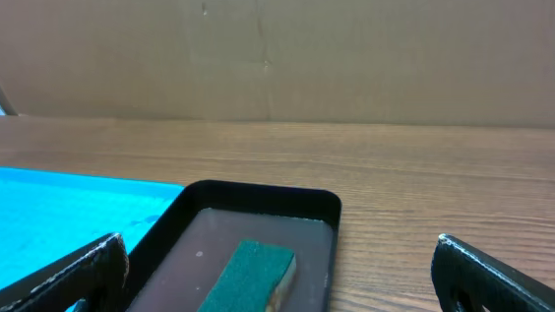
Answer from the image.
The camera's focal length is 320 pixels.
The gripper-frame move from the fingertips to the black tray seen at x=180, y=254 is 0.10 meters left, 0.19 meters down and 0.18 meters forward.
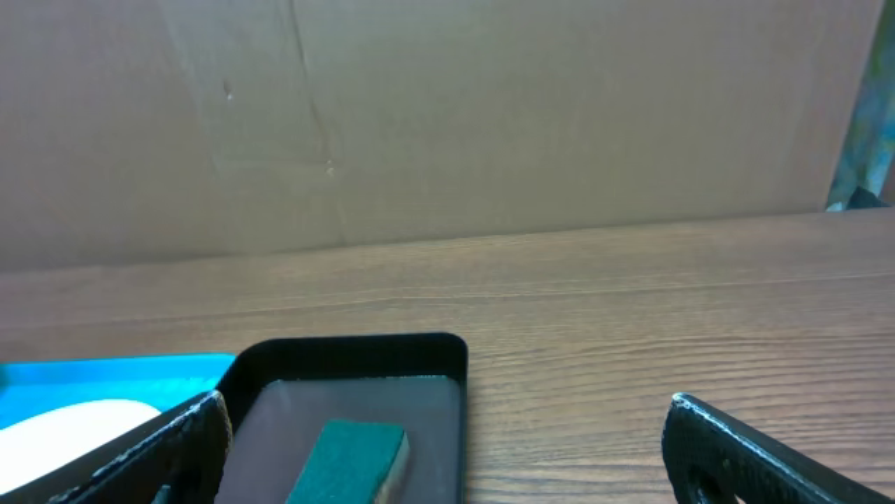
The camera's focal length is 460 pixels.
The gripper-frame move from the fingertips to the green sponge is 0.05 meters left, 0.16 meters down and 0.12 meters forward.
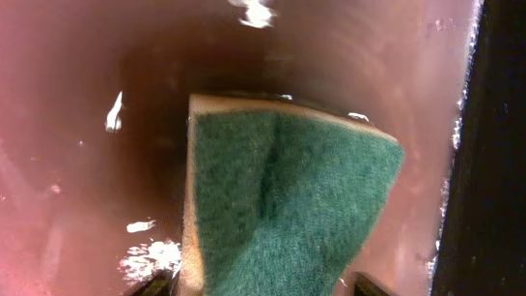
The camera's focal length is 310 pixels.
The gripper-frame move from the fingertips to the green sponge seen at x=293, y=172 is 0.01 meters right, 0.03 meters up and 0.01 meters forward.
